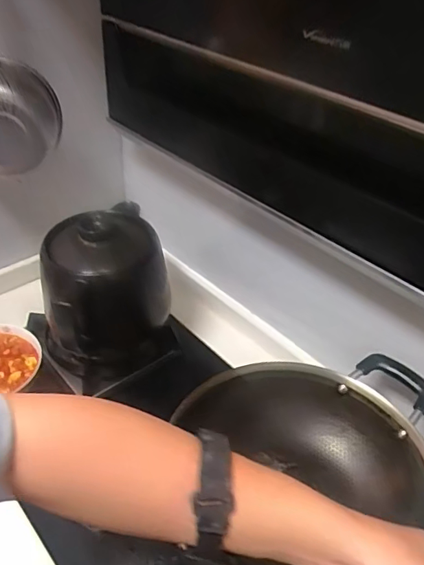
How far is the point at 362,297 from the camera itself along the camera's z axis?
74.8 centimetres

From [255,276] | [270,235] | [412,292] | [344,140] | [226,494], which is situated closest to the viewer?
[226,494]

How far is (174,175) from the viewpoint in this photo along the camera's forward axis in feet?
3.024

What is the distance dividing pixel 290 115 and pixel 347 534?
54.5 centimetres

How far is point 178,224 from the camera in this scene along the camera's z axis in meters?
1.032

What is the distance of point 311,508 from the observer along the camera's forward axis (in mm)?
326

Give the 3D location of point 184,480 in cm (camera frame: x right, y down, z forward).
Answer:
(-1.8, 13.0, 31.7)

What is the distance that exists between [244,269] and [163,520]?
0.687m

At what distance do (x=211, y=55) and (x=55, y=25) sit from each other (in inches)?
10.50

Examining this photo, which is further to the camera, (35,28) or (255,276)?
(255,276)

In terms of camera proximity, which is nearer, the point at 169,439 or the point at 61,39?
the point at 169,439

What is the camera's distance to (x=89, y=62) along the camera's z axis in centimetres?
81.4

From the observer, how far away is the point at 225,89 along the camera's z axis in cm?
68.1

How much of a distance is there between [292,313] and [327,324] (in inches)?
3.05

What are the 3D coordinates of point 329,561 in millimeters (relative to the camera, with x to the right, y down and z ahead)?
(78, 186, 322)

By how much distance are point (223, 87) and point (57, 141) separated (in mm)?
255

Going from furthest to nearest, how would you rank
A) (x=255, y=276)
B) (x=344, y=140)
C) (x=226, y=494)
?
(x=255, y=276) → (x=344, y=140) → (x=226, y=494)

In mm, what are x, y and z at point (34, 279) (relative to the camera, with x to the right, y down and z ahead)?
(-368, -6, 1014)

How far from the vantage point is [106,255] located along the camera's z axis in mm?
721

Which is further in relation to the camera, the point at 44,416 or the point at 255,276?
the point at 255,276

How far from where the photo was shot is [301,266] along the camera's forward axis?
83.8 cm

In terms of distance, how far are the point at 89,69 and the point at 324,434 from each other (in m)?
0.678

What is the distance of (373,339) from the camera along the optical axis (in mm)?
784
